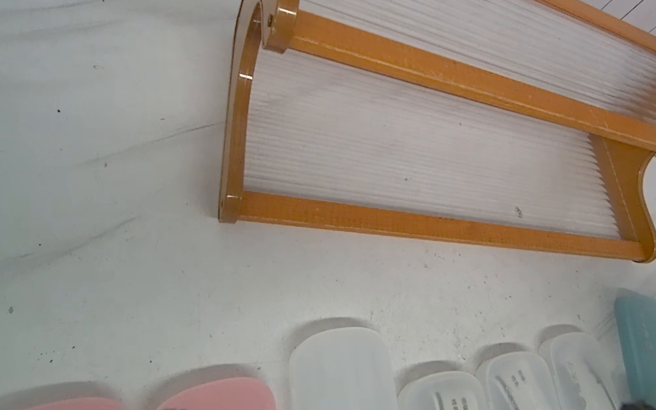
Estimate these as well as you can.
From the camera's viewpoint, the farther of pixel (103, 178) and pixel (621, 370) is pixel (621, 370).
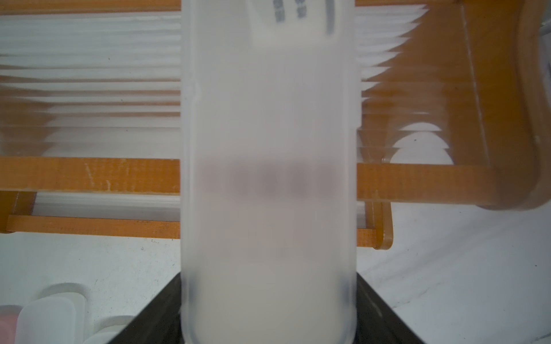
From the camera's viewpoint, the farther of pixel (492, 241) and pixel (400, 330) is pixel (492, 241).
